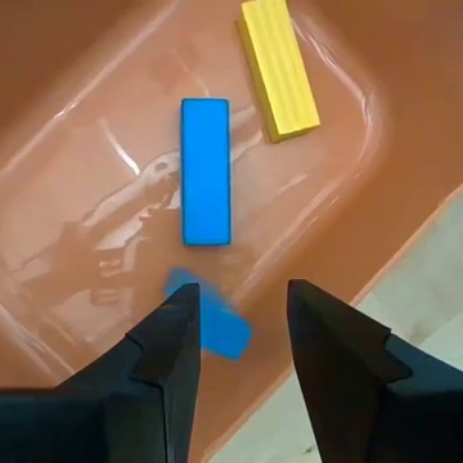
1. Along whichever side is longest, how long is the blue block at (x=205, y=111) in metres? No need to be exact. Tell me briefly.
Best guess, 0.07 meters.
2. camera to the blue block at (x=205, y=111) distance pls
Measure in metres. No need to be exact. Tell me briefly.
Somewhere near 0.21 meters.
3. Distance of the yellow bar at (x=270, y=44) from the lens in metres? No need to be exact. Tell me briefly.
The yellow bar at (x=270, y=44) sits about 0.22 meters away.
